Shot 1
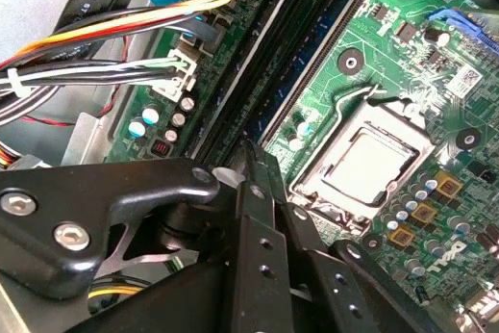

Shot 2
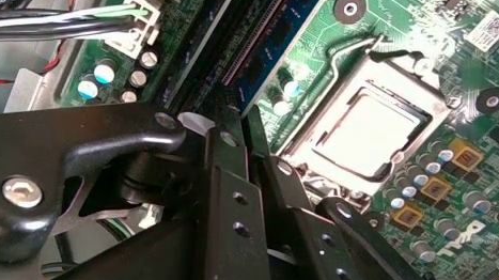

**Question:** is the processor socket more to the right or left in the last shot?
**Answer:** Right

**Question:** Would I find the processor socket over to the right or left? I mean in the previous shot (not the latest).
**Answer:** Right

